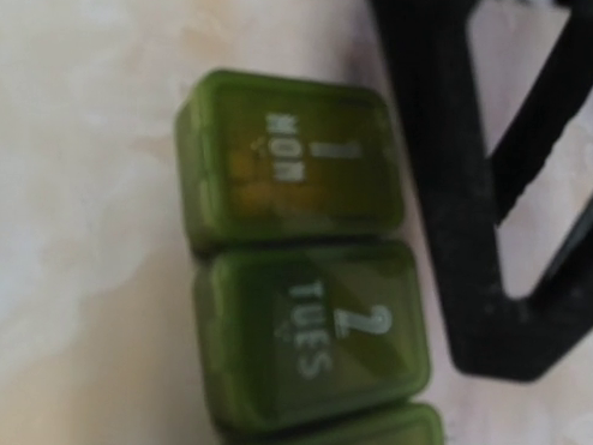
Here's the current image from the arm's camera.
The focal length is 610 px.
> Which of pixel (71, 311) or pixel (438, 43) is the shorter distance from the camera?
Pixel (438, 43).
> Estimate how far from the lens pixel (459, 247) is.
8.4cm.
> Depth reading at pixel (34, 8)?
10.7cm.
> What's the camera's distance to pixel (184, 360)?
10.8cm.
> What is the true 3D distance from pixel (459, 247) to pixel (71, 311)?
6.4cm.
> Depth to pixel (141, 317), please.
10.6cm.
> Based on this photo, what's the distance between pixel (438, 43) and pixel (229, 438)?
7.4cm.
